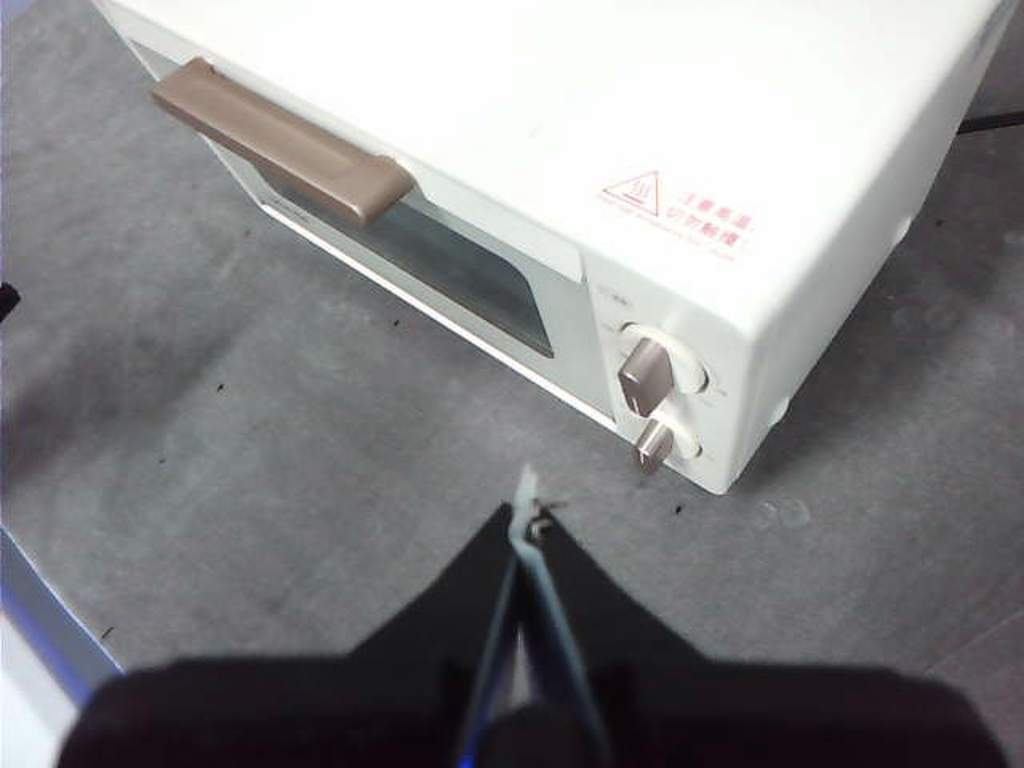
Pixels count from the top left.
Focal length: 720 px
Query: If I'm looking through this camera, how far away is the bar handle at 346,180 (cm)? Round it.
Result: 27 cm
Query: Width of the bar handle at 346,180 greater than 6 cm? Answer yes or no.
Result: no
